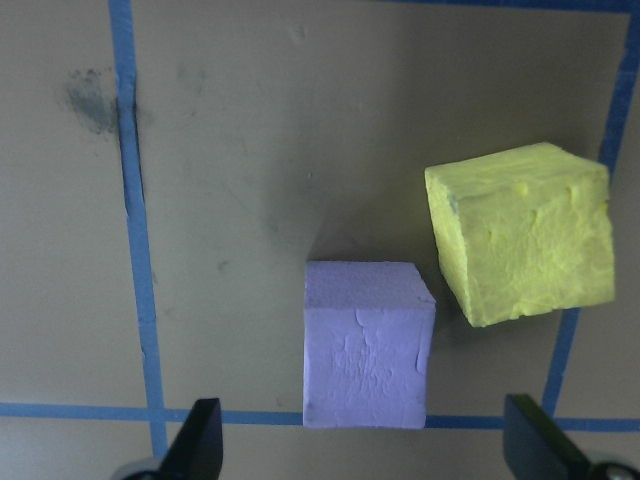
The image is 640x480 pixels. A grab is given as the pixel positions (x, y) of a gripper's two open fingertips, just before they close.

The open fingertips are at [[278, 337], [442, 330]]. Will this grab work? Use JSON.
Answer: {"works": true}

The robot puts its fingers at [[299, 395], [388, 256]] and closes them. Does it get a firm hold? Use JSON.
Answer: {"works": true}

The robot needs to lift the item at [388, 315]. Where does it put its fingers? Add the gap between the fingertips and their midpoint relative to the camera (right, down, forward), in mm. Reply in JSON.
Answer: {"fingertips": [[283, 335], [436, 335]], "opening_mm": 77, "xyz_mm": [17, 49, 232]}

